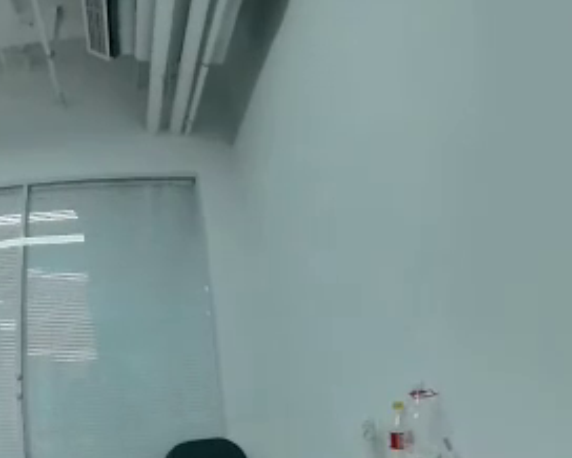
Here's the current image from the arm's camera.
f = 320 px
For my depth test, please say which of the spot at x=146, y=68 and the spot at x=308, y=450 is the farther object.
The spot at x=146, y=68.
For my depth test, please say which of the spot at x=253, y=225 and the spot at x=337, y=318 is the farther object.
The spot at x=253, y=225.
For my depth test, please say which of the spot at x=297, y=396 and the spot at x=141, y=106 is the farther object.
The spot at x=141, y=106.
How far away from the viewer does the spot at x=356, y=141 sit? No need to be exact. Say it as you would aloud.
One hundred thirteen centimetres.
I'd like to know the distance between the spot at x=141, y=106 and the spot at x=297, y=396. No need to be exact. Say it as you would aloud.
Two hundred eighteen centimetres.
